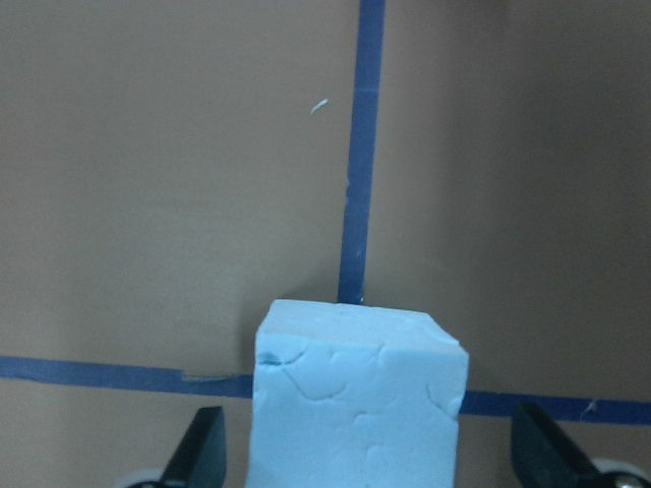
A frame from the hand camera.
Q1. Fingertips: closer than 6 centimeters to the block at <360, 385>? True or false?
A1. true

